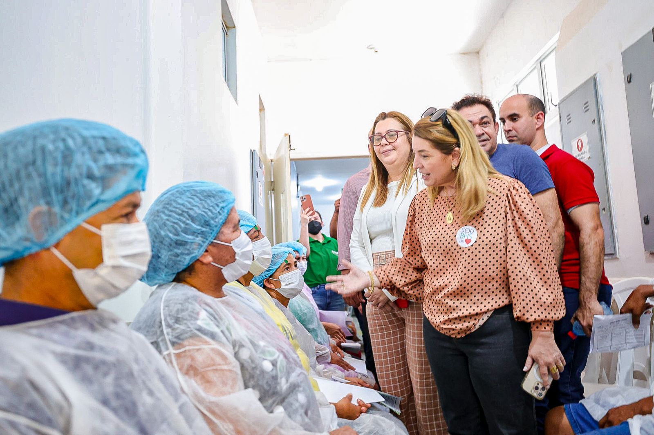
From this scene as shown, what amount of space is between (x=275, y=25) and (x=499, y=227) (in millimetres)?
4731

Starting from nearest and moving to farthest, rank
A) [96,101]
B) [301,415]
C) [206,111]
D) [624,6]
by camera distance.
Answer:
[301,415] → [96,101] → [206,111] → [624,6]

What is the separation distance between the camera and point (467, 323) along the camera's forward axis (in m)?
1.54

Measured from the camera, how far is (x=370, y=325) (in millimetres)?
2229

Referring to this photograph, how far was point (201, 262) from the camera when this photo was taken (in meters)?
1.31

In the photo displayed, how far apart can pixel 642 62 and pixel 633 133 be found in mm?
445

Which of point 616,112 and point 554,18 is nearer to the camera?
point 616,112

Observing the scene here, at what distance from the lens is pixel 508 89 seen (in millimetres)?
5633

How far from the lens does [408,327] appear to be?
209 centimetres

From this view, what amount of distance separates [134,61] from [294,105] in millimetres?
4646

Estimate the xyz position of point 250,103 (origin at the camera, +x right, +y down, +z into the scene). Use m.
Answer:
(-0.73, -1.10, 4.57)

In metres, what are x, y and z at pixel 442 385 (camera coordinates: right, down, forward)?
(0.41, 0.60, 1.69)

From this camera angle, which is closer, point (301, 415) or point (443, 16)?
point (301, 415)

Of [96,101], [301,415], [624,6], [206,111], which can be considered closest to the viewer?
[301,415]

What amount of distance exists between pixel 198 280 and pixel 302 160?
5.23 metres

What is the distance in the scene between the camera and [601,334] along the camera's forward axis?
5.70 feet

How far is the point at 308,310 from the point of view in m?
2.94

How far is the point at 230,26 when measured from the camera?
3893mm

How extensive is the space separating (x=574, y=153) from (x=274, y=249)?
282cm

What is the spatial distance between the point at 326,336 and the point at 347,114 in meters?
3.93

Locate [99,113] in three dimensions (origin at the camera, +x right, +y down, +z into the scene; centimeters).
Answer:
(-85, -39, 178)

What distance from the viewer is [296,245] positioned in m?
2.92

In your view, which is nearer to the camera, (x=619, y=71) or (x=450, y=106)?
(x=619, y=71)
